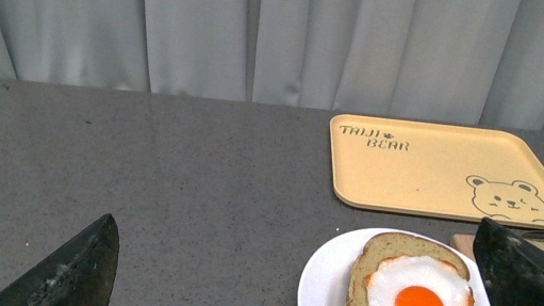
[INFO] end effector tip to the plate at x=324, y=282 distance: 12.7 in.
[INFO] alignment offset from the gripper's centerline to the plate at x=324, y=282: 2.2 in to the right / 9.5 in down.
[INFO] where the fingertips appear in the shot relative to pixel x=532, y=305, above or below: Above.
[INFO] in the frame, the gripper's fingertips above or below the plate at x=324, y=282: Above.
